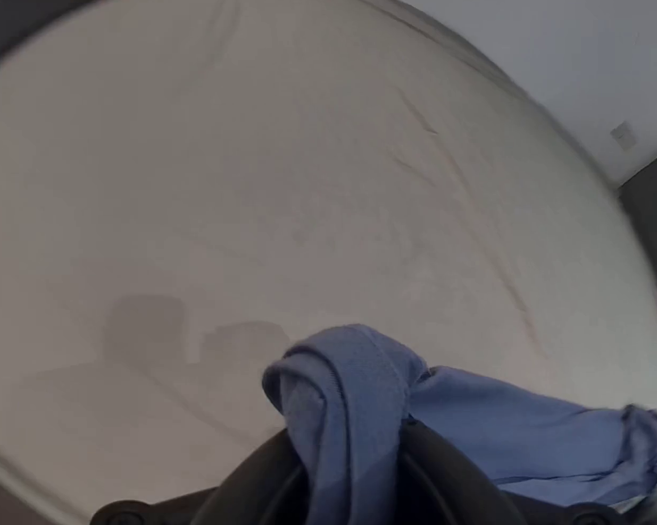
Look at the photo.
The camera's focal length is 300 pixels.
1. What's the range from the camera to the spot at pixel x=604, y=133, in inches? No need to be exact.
39in.
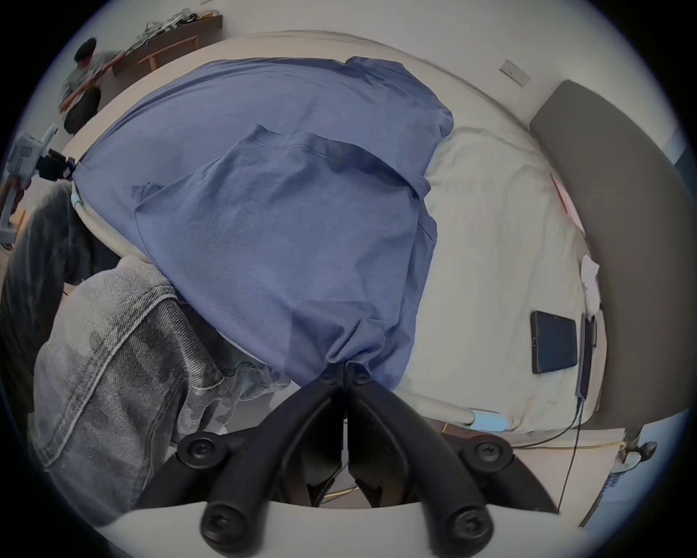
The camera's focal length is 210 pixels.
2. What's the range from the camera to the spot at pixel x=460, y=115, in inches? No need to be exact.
12in.
